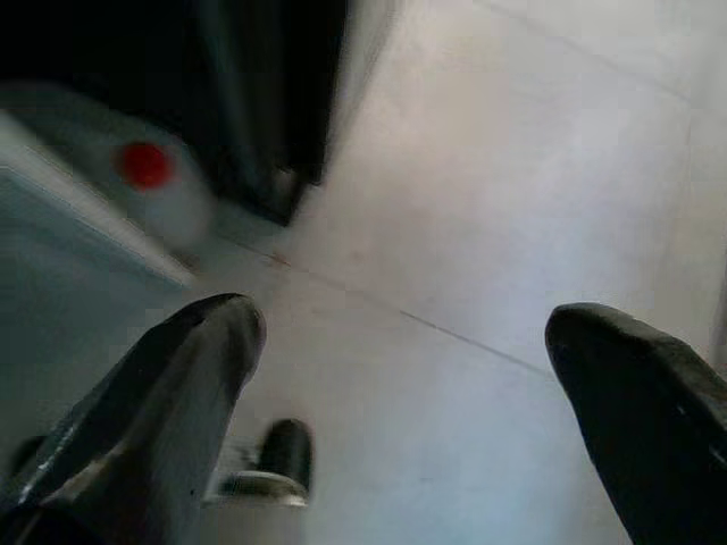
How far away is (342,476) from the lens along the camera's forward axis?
616mm

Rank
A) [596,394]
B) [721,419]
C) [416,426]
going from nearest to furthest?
[721,419]
[596,394]
[416,426]

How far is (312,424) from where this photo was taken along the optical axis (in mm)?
630

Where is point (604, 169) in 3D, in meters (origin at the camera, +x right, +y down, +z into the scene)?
(0.437, -0.179, 0.827)

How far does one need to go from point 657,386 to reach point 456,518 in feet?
2.119

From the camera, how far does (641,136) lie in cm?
83.8

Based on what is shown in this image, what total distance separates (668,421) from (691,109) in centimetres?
101.4

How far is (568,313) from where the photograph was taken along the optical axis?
9.6 cm

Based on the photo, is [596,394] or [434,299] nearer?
[596,394]

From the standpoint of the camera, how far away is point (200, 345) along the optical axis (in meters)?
0.073

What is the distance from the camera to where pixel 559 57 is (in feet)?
2.769

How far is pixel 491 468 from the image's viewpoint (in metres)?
0.642

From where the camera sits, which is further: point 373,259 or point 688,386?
point 373,259

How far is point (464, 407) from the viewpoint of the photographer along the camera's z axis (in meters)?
0.660

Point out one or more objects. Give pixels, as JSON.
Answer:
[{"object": "floor", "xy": [511, 206]}]

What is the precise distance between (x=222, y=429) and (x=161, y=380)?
0.097ft

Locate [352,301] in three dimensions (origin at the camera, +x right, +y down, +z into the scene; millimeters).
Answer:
(-16, 49, 680)

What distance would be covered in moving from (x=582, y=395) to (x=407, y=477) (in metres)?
0.600
